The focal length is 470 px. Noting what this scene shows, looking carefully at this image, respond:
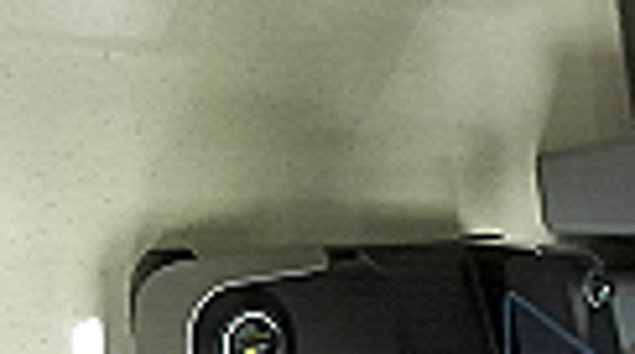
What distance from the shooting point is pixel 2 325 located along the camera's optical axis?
572 millimetres

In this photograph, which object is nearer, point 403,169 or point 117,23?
point 117,23

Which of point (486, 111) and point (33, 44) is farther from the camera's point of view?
point (486, 111)

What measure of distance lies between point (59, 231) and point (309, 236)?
37.0 cm

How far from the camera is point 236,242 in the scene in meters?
0.72

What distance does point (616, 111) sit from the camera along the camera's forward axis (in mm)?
1340

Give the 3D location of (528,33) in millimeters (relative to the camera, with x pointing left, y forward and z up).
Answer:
(-513, 1179, 348)

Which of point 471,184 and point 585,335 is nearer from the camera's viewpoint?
point 585,335

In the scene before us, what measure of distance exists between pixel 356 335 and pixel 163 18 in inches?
21.57

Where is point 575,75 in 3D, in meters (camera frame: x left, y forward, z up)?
(-0.672, 1.258, 0.264)

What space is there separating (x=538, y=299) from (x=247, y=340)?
0.41 m

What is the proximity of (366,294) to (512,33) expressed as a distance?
90.0cm

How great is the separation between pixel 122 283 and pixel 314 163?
0.36m

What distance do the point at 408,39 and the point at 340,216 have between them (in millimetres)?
398

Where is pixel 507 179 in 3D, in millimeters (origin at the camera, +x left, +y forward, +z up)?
(-432, 1084, -7)

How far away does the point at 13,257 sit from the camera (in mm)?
587

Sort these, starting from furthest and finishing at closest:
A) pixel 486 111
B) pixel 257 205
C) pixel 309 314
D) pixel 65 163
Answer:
pixel 486 111 → pixel 257 205 → pixel 65 163 → pixel 309 314

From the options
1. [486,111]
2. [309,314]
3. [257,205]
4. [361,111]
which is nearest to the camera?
[309,314]

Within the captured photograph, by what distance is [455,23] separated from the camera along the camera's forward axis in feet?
3.43

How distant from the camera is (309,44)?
84.8cm

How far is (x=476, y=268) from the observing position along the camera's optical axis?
63.3cm

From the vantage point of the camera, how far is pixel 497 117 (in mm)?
1082

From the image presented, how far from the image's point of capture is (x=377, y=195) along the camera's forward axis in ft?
2.88
